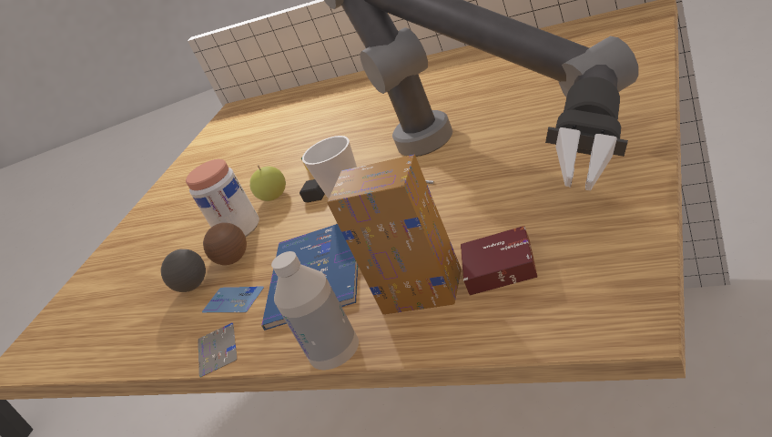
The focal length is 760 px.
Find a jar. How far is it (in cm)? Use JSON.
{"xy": [221, 196], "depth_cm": 119.8}
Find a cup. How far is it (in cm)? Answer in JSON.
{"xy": [330, 167], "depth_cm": 115.2}
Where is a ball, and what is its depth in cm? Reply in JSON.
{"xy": [224, 243], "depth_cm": 114.9}
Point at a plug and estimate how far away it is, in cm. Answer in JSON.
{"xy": [311, 191], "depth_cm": 124.7}
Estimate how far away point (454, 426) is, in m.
1.714
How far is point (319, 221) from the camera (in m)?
1.199
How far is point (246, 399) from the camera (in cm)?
206.1
